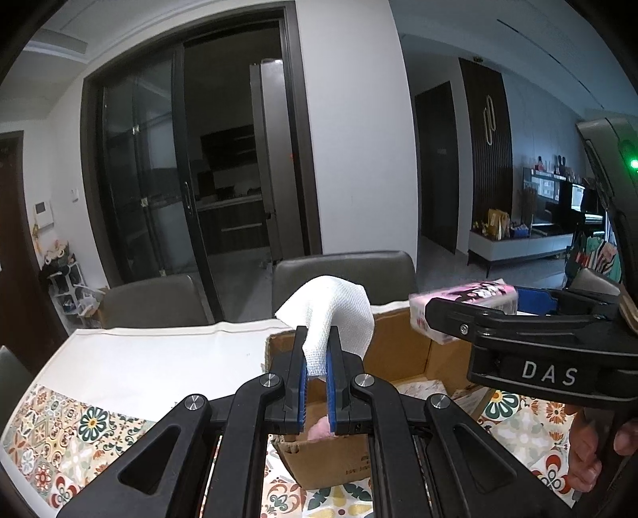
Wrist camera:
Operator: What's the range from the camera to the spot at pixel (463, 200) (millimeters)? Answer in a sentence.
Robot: The distance from the camera to the spot at pixel (463, 200) is 2256 millimeters.
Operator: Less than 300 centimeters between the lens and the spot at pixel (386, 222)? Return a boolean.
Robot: true
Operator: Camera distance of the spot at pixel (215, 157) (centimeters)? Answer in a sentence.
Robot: The spot at pixel (215, 157) appears at a camera distance of 294.4 centimeters.
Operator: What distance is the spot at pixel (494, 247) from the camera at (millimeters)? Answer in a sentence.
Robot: The camera is separated from the spot at pixel (494, 247) by 1842 millimeters.
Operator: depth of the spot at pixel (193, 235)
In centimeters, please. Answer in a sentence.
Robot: Measured from the camera, the spot at pixel (193, 235) is 135.3 centimeters away.
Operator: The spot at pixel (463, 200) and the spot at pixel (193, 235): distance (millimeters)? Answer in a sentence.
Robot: The actual distance between the spot at pixel (463, 200) and the spot at pixel (193, 235) is close to 2585 millimeters.
